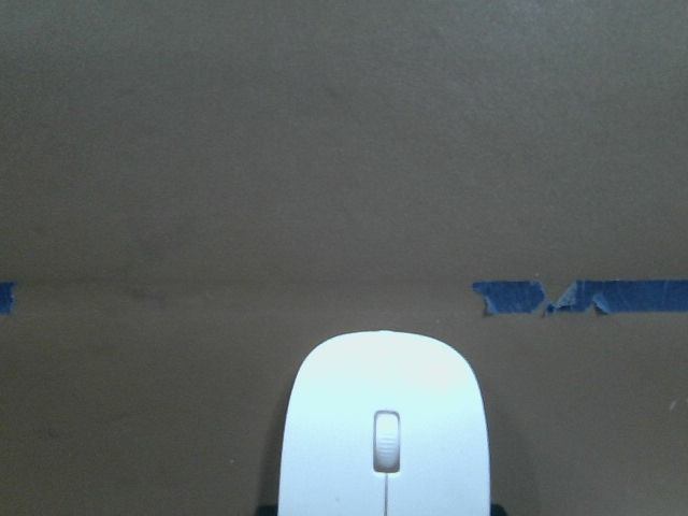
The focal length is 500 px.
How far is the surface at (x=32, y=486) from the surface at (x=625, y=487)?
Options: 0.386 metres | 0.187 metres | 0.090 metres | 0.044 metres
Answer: 0.187 metres
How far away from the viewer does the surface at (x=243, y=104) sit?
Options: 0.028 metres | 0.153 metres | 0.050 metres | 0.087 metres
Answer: 0.153 metres
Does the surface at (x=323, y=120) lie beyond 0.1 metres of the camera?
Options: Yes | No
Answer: Yes
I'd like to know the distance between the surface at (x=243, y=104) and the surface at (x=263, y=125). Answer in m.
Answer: 0.009 metres.
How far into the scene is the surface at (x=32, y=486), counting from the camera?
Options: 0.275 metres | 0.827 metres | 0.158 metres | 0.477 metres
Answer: 0.158 metres
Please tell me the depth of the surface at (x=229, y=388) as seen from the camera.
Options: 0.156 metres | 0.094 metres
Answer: 0.156 metres
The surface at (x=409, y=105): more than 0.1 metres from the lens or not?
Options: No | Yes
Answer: Yes
